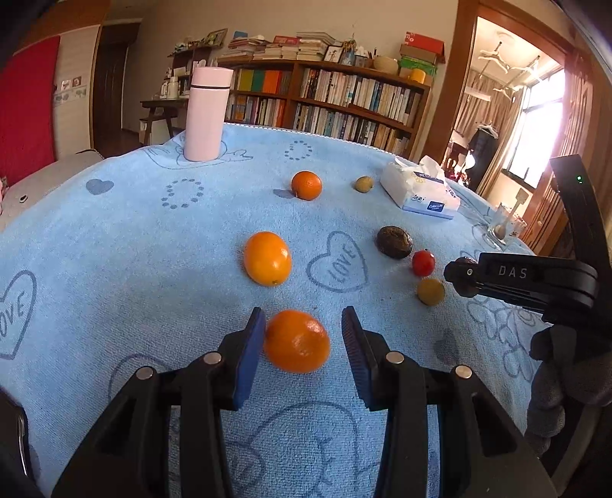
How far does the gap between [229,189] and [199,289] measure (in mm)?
151

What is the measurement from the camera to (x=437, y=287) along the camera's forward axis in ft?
0.618

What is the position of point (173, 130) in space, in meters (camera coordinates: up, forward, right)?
(1.558, 2.365, -1.661)

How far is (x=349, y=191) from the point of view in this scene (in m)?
0.336

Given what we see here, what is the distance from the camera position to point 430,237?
28.8 cm

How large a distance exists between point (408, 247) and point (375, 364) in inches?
7.34

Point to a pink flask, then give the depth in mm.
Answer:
[205,114], 292 mm

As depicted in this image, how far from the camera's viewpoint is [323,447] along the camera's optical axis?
0.315 ft

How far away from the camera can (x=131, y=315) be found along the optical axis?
0.402 ft

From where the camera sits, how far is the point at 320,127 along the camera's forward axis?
1.325 m

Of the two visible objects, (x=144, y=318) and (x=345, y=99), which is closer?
(x=144, y=318)

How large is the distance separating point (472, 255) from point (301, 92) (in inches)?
57.22

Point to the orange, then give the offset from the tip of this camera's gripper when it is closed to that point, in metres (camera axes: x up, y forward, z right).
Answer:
(297,341), offset (-0.009, -0.020, -0.003)

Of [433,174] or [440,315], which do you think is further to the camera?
[433,174]

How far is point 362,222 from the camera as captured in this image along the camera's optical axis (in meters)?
0.274

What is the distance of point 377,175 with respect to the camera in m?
0.409

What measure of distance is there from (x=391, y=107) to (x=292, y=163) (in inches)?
41.30

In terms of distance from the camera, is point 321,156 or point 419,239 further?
point 321,156

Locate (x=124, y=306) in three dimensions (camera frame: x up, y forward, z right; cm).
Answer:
(-3.7, 12.4, -12.3)
